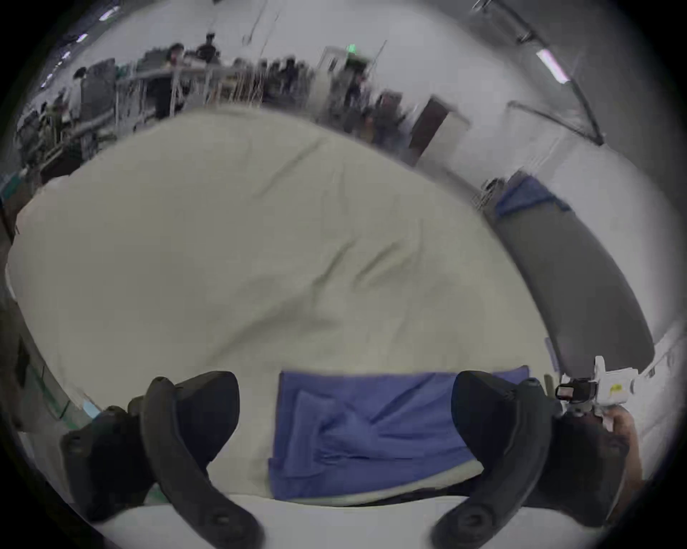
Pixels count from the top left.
Prompt: Point 375,394 and point 429,171: which of them is farther from the lens?
Response: Point 429,171 is farther.

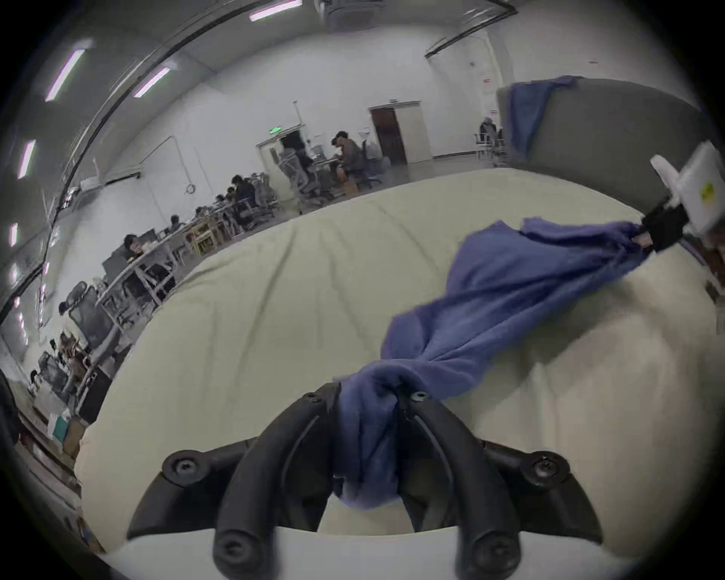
Prompt: Point 332,196 and point 273,194: which of them is farther from the lens?
Response: Point 273,194 is farther.

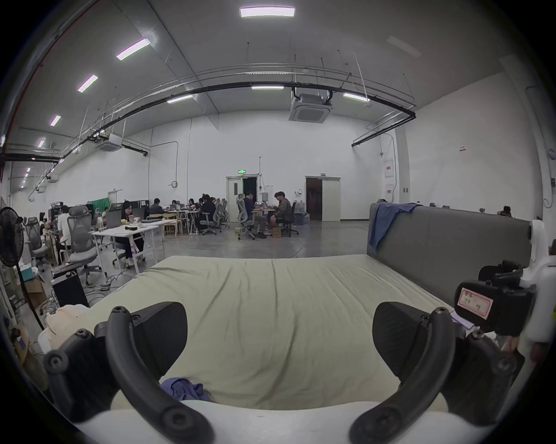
Prompt: Point 371,347 and point 154,211: which of them is farther from the lens?
Response: Point 154,211 is farther.

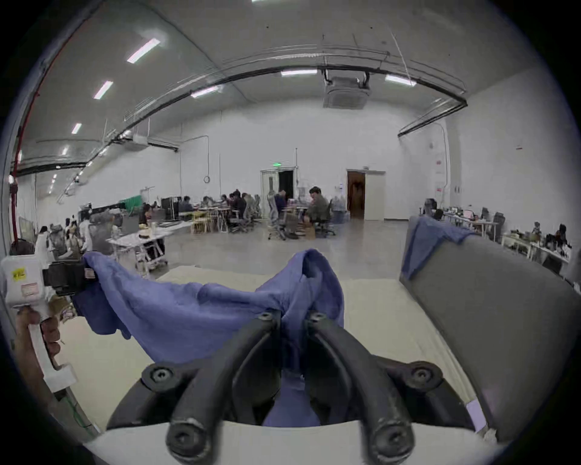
Prompt: Point 372,284 and point 266,152: which of them is farther from the lens?
Response: Point 266,152 is farther.

